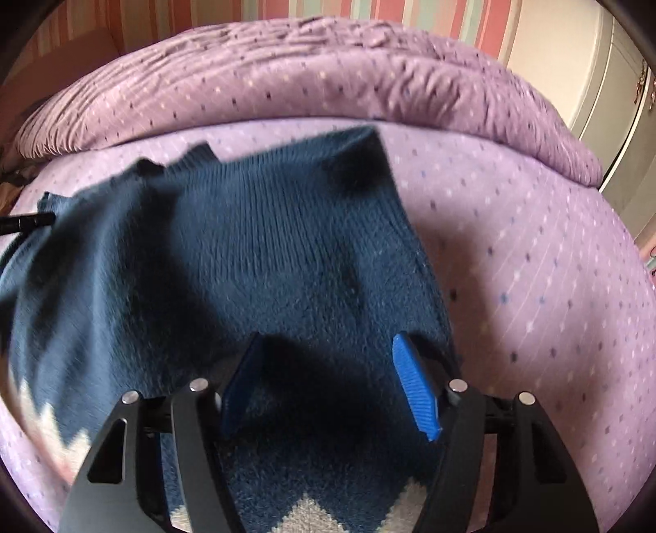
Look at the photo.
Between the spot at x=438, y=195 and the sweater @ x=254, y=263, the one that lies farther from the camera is the spot at x=438, y=195.
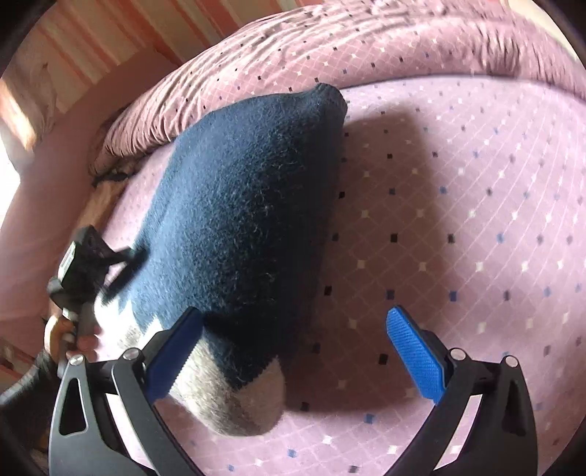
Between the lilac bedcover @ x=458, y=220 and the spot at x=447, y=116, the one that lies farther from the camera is the spot at x=447, y=116.
